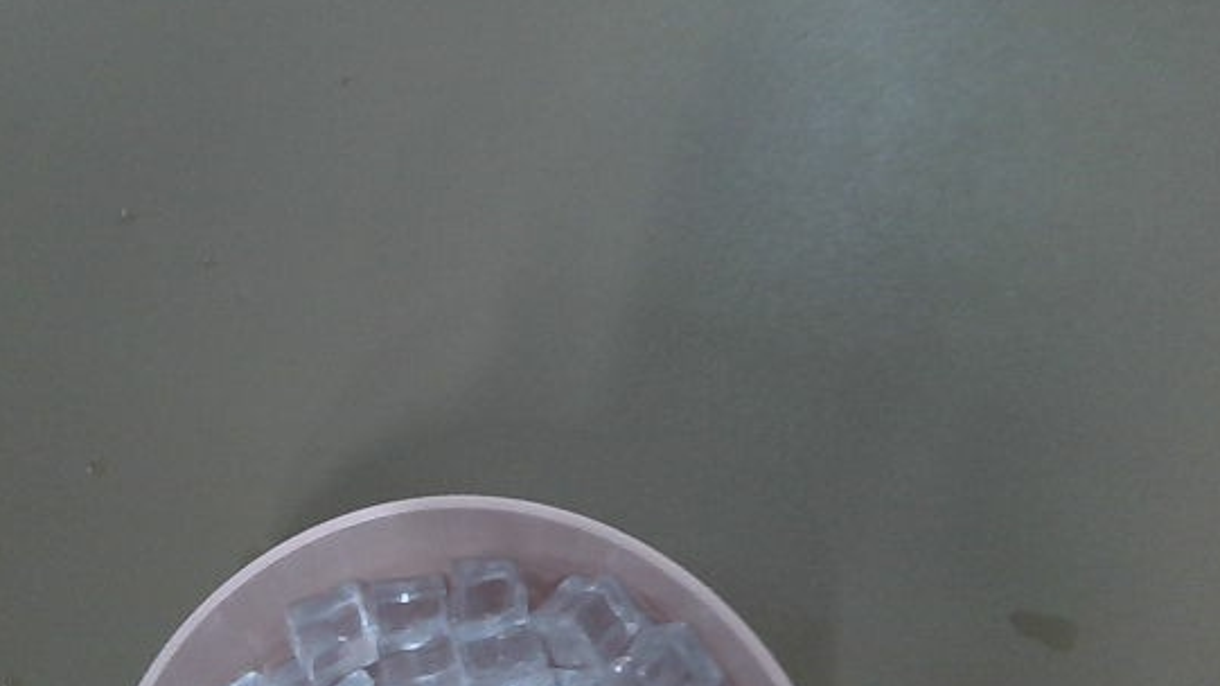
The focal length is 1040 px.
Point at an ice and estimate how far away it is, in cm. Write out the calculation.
Pixel: (330, 626)
Edges: (294, 649), (370, 621)
Size in pixels = √((370 − 294)² + (649 − 621)²) = 81 px
Physical size ≈ 2.4 cm
Distance = focal length × physical size ÷ size in pixels = 1040 × 2.4 ÷ 81 = 30.8 cm
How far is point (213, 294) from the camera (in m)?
0.404
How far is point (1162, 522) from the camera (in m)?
0.346
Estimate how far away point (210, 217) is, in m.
0.409
